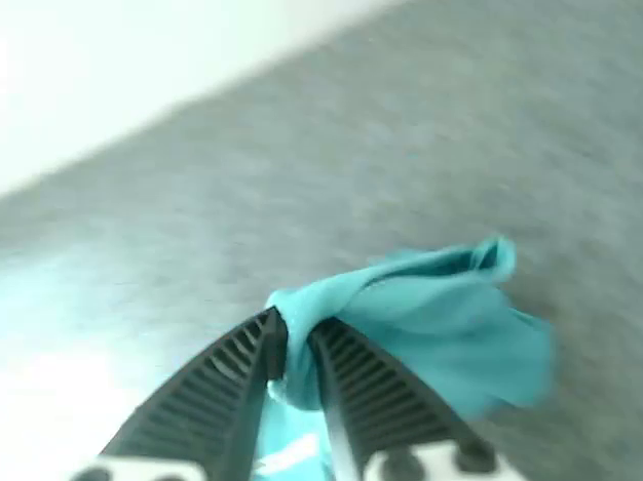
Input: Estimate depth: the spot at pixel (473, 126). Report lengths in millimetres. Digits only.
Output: 409
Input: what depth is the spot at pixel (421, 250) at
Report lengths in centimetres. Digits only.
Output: 37.6
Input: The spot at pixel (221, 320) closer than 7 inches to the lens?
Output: no
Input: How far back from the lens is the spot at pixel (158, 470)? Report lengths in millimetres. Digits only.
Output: 72
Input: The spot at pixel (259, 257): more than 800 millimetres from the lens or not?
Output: no
